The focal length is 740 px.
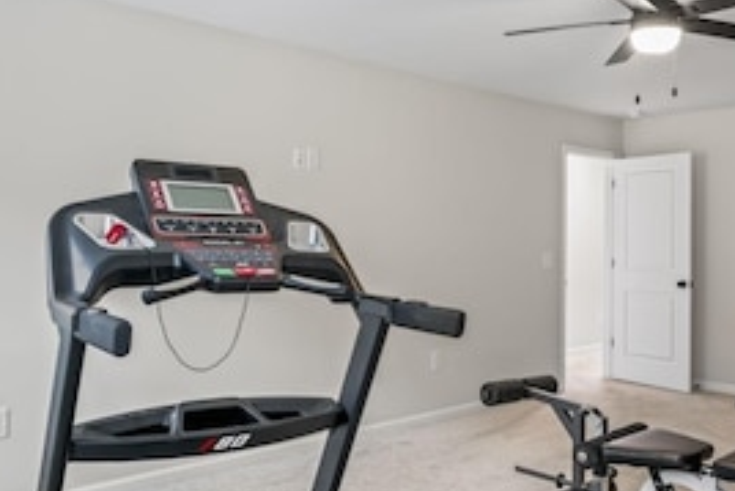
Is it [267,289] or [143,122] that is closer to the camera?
[267,289]

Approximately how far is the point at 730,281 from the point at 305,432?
4947 millimetres

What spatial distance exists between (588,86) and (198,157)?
9.18 ft

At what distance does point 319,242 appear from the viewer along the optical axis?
224 centimetres

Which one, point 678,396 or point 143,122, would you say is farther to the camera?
point 678,396

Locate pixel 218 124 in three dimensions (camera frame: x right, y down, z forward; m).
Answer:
(-0.77, -0.64, 4.02)

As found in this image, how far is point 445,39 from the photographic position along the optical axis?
4104 mm

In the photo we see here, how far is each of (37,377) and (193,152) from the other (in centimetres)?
131

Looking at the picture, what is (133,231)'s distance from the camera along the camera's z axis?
6.47 feet

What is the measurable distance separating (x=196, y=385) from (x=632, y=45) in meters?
2.70

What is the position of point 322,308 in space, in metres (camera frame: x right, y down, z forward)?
(-0.24, 0.38, 4.37)

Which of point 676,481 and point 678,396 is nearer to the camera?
point 676,481

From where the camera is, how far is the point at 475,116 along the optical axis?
17.2 ft

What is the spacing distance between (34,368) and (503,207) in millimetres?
3287

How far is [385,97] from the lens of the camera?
187 inches

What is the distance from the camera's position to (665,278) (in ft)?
19.5

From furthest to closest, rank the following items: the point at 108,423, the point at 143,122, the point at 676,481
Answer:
the point at 143,122, the point at 676,481, the point at 108,423

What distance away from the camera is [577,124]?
6.03 m

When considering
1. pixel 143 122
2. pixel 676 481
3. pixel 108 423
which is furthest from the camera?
pixel 143 122

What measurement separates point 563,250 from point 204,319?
122 inches

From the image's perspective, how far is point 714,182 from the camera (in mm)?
5896

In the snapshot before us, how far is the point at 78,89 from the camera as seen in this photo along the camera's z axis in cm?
359

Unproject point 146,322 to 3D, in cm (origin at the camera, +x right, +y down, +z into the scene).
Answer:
(-106, 38, 374)
